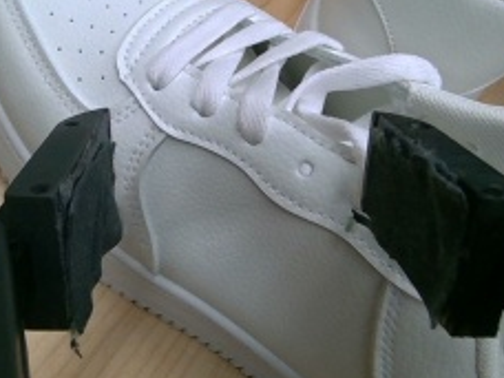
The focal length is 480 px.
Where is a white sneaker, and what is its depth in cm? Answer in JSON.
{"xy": [100, 29], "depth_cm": 15.2}
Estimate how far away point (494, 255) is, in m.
0.07
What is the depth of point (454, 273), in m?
0.07
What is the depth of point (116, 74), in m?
0.14
